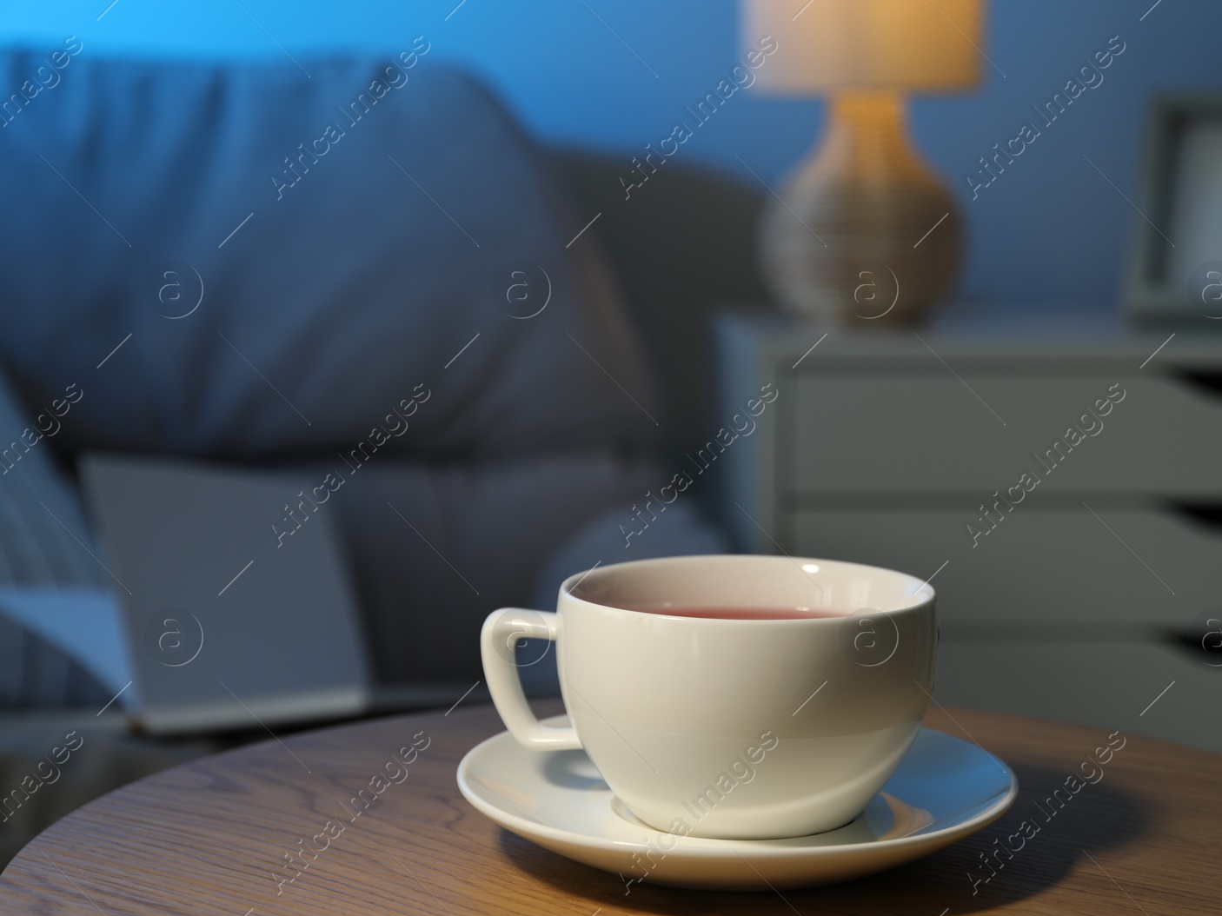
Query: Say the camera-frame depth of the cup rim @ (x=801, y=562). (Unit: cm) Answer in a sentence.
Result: The camera sees the cup rim @ (x=801, y=562) at a depth of 60.1 cm.
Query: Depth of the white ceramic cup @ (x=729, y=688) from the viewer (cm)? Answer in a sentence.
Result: The white ceramic cup @ (x=729, y=688) lies at roughly 53.6 cm from the camera.
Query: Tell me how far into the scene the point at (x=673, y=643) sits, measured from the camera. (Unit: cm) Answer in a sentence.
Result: Looking through the camera, the point at (x=673, y=643) is about 53.8 cm away.
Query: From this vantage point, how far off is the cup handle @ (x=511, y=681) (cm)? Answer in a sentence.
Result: The camera depth at the cup handle @ (x=511, y=681) is 59.0 cm.
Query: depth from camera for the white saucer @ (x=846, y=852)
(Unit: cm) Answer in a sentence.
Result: The distance between the lens and the white saucer @ (x=846, y=852) is 52.5 cm.
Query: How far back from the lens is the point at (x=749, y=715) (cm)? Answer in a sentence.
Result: The camera is separated from the point at (x=749, y=715) by 53.6 cm.
